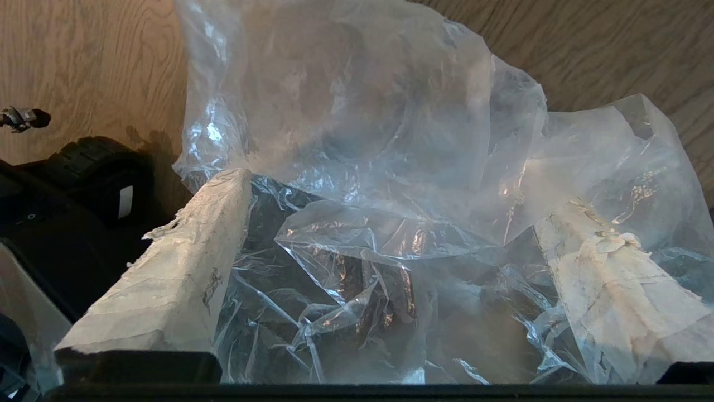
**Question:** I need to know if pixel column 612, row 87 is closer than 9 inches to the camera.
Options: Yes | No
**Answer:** No

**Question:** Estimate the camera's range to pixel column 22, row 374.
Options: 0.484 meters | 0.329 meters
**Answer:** 0.484 meters

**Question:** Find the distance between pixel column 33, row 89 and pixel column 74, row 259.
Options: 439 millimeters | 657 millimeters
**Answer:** 439 millimeters

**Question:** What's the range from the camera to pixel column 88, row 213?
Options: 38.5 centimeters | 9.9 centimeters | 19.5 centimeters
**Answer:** 38.5 centimeters

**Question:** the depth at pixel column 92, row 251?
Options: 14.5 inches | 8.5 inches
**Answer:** 14.5 inches

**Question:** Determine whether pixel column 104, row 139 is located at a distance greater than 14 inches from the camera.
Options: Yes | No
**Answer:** Yes

